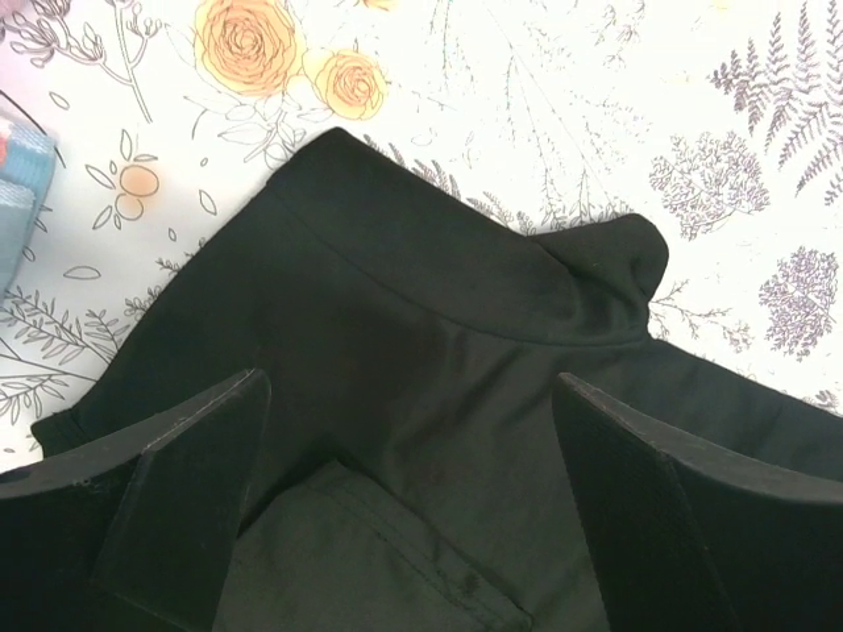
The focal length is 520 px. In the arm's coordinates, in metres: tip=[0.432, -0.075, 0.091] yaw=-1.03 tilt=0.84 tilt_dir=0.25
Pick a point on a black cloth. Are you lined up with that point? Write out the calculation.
Black cloth: at (411, 328)
Spot straight below the gripper: (357, 351)
Gap right in the image ≈ 0.023 m
Gap up in the image ≈ 0.009 m
Image right, in the arm's axes = (cos(yaw), sin(yaw)) = (cos(-1.03), sin(-1.03)) = (0.515, -0.857)
Image up, in the arm's axes = (-sin(yaw), cos(yaw)) = (0.857, 0.515)
Move = gap right * image right + gap up * image up = 0.023 * (0.515, -0.857) + 0.009 * (0.857, 0.515) = (0.020, -0.015) m
Target = tip + move = (0.432, -0.075) + (0.020, -0.015) = (0.452, -0.090) m
Length of the move = sqrt(0.020^2 + (-0.015)^2) = 0.025 m
Lined up (within 0.02 m)? 0.025 >= 0.02, so no
